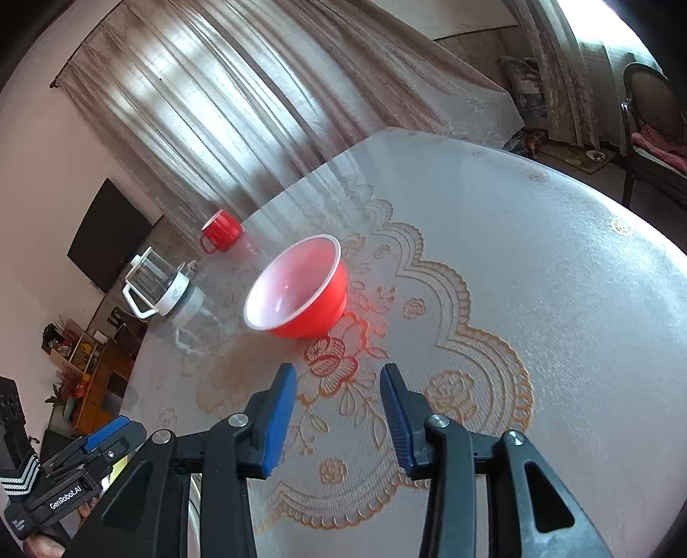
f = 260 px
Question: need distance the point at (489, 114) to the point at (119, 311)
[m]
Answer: 3.450 meters

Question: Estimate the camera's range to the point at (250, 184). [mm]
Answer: 1559 millimeters.

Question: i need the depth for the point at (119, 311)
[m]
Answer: It's about 1.974 meters away.

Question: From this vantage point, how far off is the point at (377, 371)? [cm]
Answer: I'd estimate 19.1 centimeters.

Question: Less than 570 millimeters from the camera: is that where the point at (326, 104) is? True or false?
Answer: false

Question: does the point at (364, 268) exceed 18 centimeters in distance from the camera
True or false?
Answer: true

